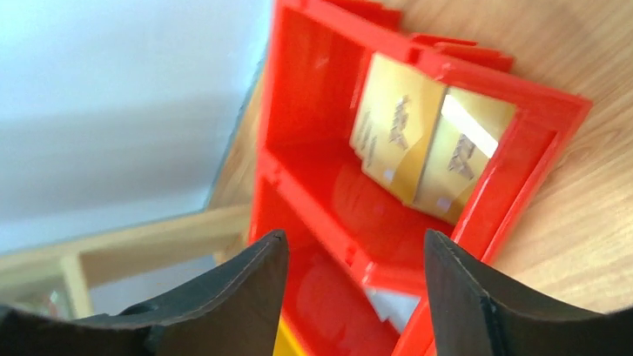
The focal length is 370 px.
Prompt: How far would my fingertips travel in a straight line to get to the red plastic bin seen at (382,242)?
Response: 0.079 meters

